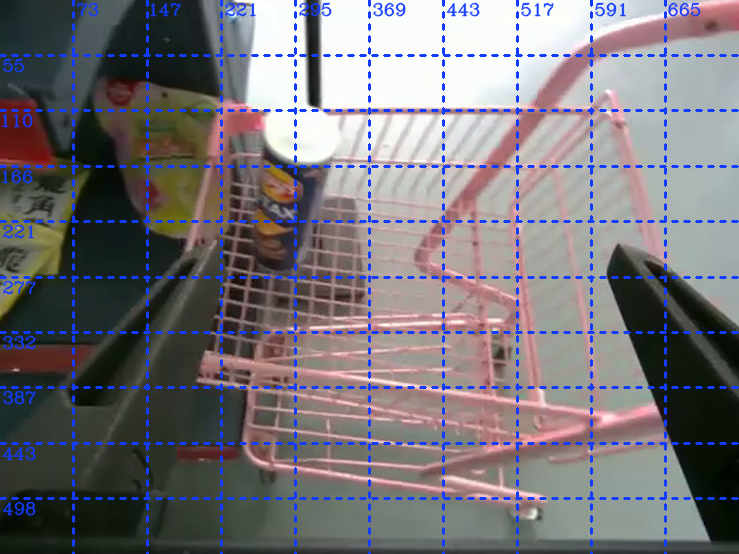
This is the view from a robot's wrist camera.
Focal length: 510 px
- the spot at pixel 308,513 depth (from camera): 1.053 m.
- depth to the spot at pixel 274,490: 1.063 m.
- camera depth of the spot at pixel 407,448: 1.125 m.
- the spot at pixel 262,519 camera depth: 1.038 m.
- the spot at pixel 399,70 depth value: 1.703 m.
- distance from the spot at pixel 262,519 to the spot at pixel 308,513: 0.095 m.
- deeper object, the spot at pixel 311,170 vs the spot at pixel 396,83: The spot at pixel 396,83.
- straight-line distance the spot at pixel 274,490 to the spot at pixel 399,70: 1.351 m.
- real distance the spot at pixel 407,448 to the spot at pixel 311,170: 0.843 m.
